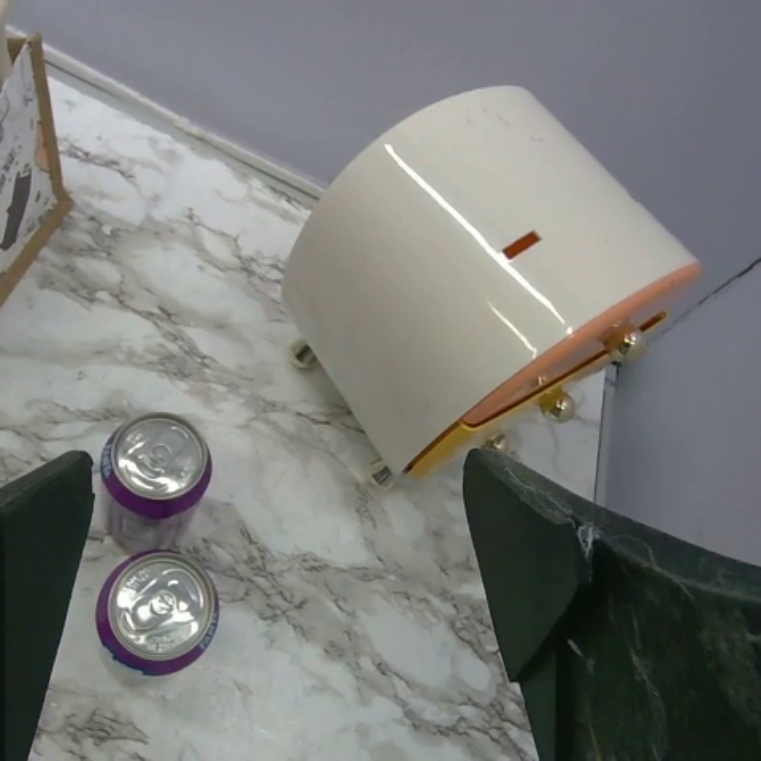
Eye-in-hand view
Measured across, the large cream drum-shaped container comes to 22.5 centimetres.
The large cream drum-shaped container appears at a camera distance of 34.4 centimetres.
